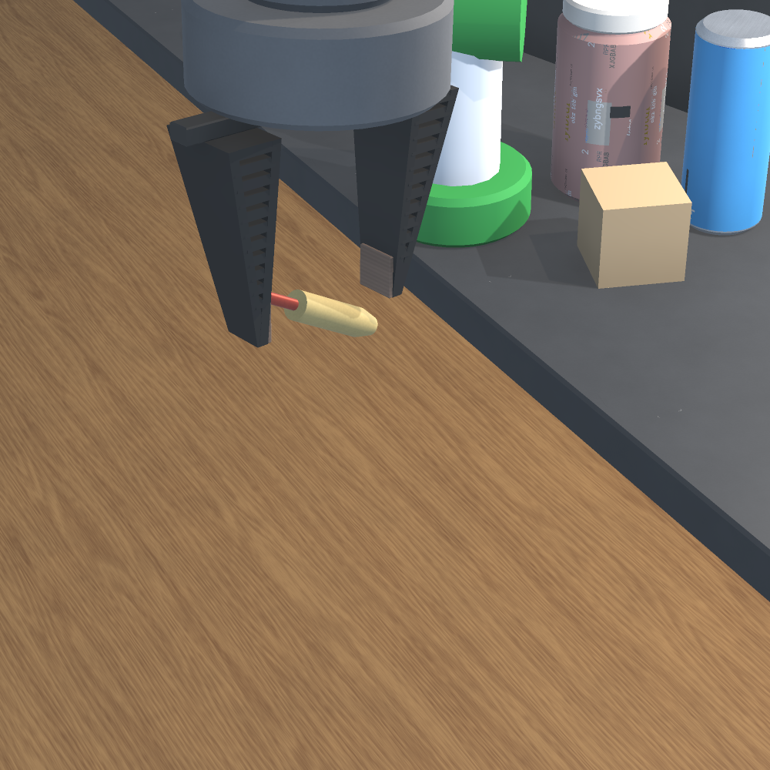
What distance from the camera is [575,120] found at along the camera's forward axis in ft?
3.652

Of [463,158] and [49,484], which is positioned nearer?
[463,158]

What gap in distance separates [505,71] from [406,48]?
2.718ft

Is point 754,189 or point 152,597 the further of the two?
point 152,597

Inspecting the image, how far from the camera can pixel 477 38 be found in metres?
1.031

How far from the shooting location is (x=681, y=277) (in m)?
1.063

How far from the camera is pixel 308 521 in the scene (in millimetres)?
1862

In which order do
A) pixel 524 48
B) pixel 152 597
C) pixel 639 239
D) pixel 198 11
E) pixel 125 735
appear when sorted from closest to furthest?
pixel 198 11
pixel 639 239
pixel 524 48
pixel 125 735
pixel 152 597

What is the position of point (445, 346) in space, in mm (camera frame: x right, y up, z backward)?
(75, 47, -2142)

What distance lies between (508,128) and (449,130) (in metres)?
0.176

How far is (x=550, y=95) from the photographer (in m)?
1.287

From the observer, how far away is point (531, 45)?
134.3 cm

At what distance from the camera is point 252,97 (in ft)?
1.683

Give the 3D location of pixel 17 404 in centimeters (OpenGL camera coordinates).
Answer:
(-43.4, -2.3, -205.1)

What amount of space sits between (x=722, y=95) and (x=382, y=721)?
773 mm

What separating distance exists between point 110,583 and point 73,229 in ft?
2.490

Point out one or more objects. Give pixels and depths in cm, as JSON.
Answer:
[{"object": "jar", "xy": [608, 86], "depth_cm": 109.0}, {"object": "plug", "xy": [326, 313], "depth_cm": 58.4}]

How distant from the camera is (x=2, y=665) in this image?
5.528 ft
